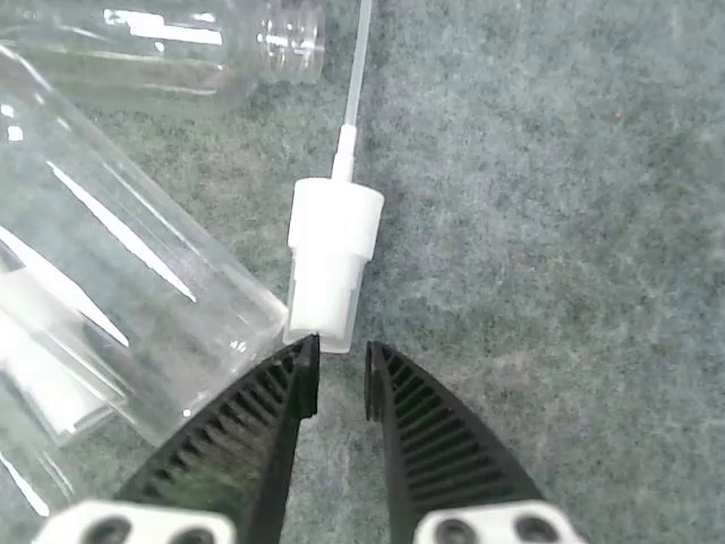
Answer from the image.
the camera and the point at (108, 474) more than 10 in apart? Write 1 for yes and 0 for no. 0
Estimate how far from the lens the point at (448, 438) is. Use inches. 3.8 in or so.
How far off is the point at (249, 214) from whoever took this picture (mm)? Maybe 145 mm.
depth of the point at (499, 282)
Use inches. Looks like 5.6 in.
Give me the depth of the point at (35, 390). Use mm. About 135 mm.
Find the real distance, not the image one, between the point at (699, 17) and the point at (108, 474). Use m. I'd say 0.211 m.
